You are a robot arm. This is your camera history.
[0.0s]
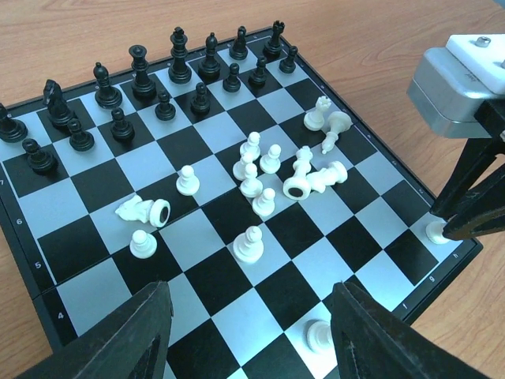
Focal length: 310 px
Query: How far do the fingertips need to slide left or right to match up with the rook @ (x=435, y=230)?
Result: For the rook @ (x=435, y=230): 13.8 centimetres to the right.
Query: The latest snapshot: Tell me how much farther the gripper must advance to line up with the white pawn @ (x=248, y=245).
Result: Approx. 8.2 centimetres.
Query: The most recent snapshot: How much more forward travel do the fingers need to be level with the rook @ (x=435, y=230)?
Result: I'd say 12.4 centimetres.
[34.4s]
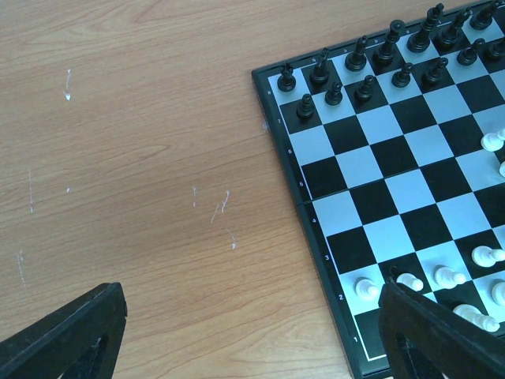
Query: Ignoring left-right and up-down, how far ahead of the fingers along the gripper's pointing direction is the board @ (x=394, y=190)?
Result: About 16.2 centimetres.
